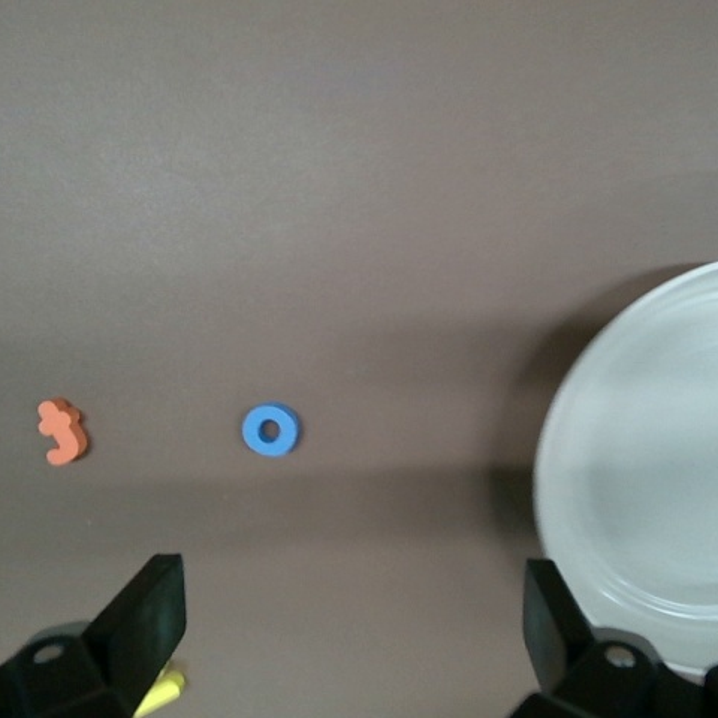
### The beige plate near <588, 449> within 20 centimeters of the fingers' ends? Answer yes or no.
yes

